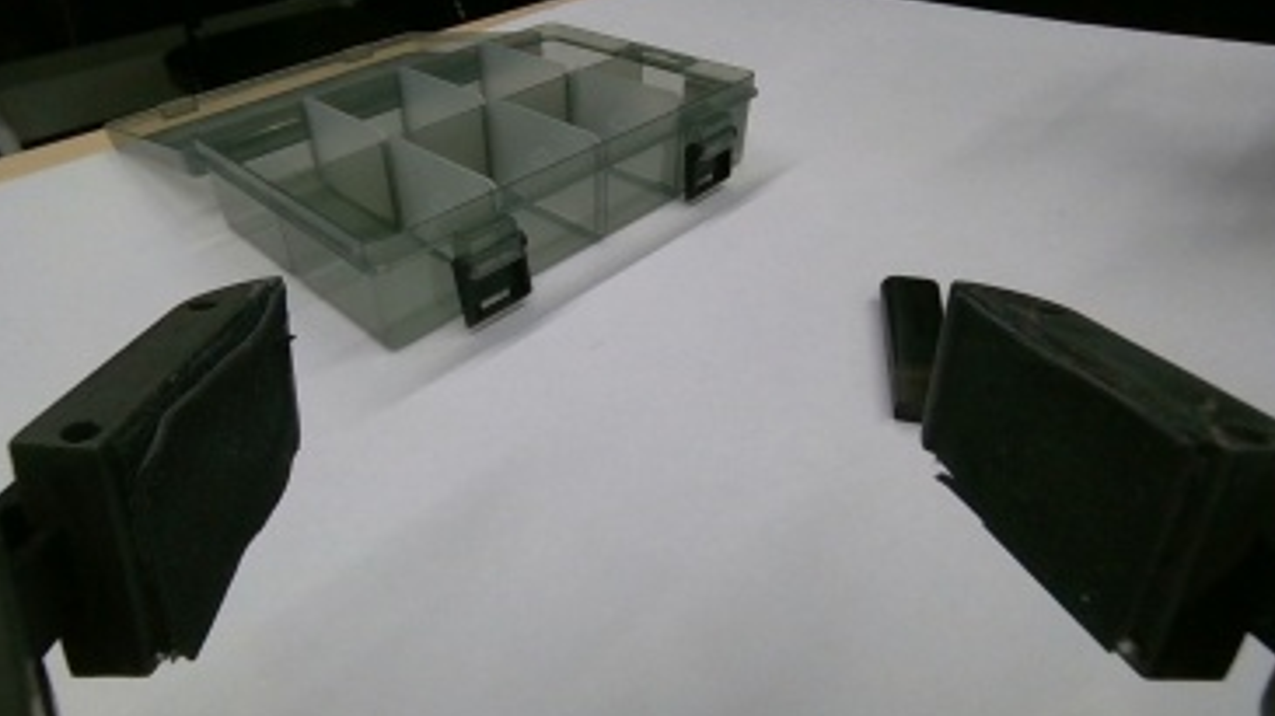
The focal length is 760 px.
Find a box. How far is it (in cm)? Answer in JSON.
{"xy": [427, 162], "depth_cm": 26.5}
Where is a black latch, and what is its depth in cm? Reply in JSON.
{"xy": [490, 267], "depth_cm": 24.1}
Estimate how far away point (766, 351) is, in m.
0.236
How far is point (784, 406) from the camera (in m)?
0.215
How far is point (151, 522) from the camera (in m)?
0.067
